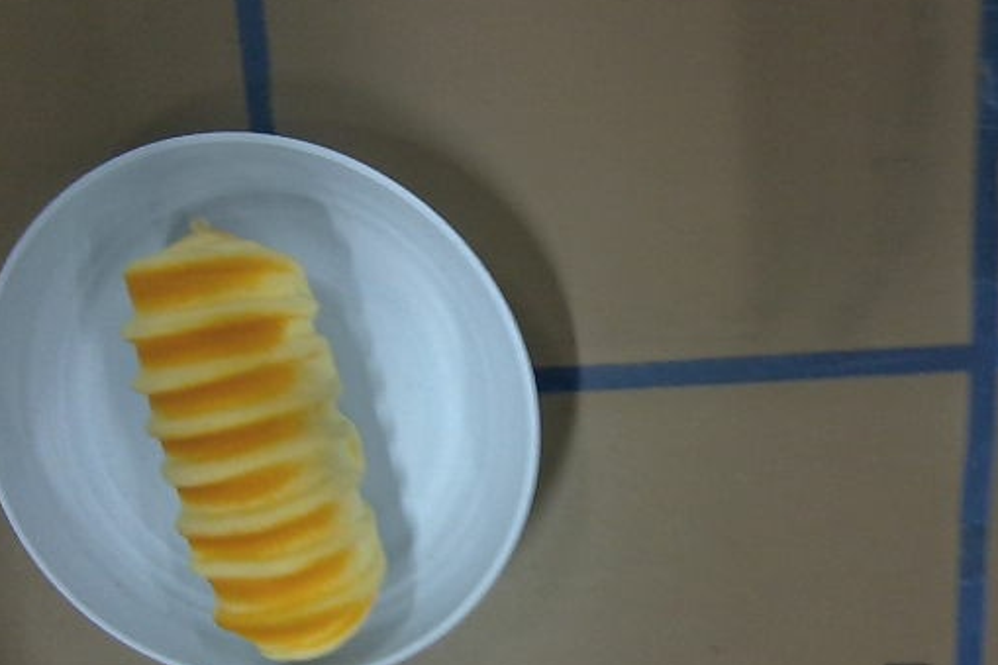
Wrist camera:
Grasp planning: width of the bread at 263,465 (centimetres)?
About 6.0 cm.

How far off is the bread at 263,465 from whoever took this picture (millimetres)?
About 298 mm.

